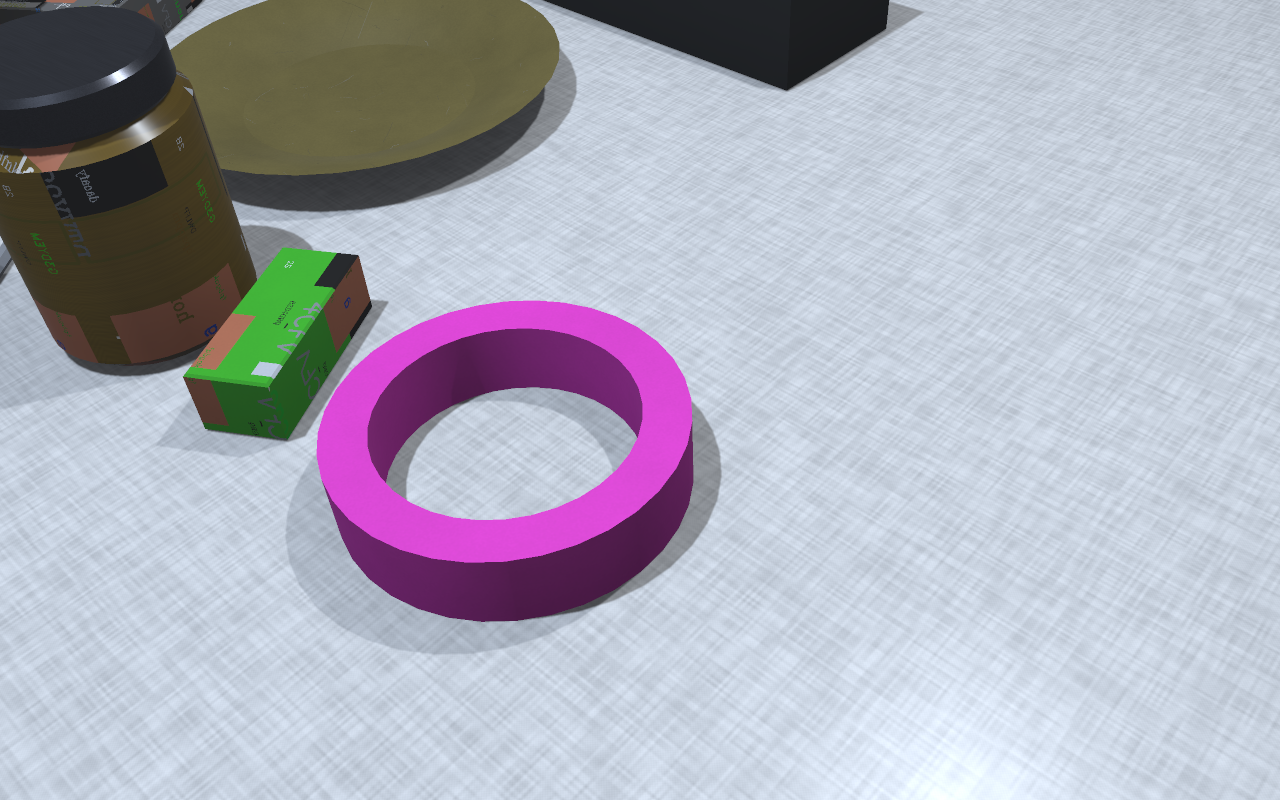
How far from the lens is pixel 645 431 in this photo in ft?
1.005

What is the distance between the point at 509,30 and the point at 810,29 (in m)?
0.136

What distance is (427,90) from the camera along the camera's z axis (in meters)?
0.497

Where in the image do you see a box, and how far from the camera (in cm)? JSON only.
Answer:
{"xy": [280, 344], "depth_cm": 34.2}

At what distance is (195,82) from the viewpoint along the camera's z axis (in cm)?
49.3

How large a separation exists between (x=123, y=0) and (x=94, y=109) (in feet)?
0.829

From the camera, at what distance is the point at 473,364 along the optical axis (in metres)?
0.347

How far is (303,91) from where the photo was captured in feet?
1.647

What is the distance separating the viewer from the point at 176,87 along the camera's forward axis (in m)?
0.344

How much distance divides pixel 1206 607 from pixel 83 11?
14.26 inches

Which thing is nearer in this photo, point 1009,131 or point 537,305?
point 537,305

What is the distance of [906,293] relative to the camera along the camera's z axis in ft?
1.258

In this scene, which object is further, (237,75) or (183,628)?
(237,75)

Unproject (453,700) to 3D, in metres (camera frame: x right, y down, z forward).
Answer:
(-0.045, 0.073, 0.276)

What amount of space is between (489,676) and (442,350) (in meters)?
0.104

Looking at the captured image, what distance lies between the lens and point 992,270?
391 mm

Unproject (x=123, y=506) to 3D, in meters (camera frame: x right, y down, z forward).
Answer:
(-0.149, 0.031, 0.328)

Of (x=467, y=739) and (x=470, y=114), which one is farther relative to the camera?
(x=470, y=114)
